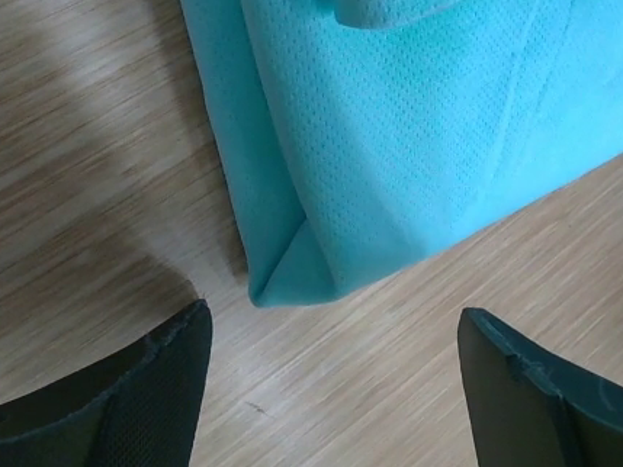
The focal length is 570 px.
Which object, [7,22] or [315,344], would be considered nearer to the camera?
[7,22]

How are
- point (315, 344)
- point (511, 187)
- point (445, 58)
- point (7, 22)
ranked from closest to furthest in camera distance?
point (7, 22)
point (445, 58)
point (511, 187)
point (315, 344)

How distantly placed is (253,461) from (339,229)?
0.351ft

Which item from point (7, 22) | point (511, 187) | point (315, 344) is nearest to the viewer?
point (7, 22)

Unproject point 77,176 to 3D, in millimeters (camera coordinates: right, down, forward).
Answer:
(-48, -12, 122)

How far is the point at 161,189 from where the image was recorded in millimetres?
133

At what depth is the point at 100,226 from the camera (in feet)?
0.424

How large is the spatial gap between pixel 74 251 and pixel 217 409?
0.236 feet

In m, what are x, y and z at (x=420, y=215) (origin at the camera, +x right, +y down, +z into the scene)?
(0.027, -0.005, 0.141)

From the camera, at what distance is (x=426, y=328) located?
0.714 ft

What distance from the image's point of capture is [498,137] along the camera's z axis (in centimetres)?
14.5

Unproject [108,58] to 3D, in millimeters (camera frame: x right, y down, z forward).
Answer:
(-40, -34, 114)

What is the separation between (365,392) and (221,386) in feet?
0.216

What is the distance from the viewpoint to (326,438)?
0.214 meters

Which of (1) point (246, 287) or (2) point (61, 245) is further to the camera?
(1) point (246, 287)

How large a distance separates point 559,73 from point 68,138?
0.122m

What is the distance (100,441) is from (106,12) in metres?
0.077

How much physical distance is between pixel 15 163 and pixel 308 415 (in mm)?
130

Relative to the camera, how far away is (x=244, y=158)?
130 mm

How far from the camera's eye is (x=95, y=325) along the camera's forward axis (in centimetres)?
14.0

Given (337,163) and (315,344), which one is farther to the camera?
(315,344)

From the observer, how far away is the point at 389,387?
8.76 inches

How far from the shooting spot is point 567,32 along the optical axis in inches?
5.72
